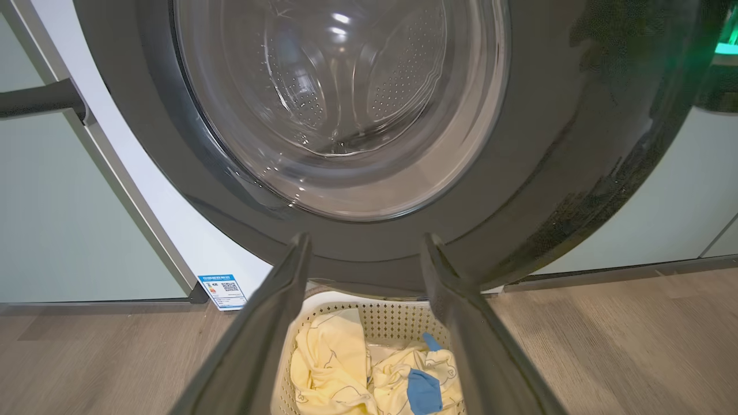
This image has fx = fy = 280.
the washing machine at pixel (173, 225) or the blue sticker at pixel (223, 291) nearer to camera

the washing machine

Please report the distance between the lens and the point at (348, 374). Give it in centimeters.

roughly 42.4 cm

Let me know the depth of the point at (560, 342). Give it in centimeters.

roughly 52.0 cm

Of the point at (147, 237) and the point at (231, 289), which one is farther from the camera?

the point at (231, 289)

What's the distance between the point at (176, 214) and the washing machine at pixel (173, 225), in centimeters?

roughly 2.5 cm

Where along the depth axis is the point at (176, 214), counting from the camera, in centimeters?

roughly 42.0 cm

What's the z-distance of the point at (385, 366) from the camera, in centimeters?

roughly 42.8 cm

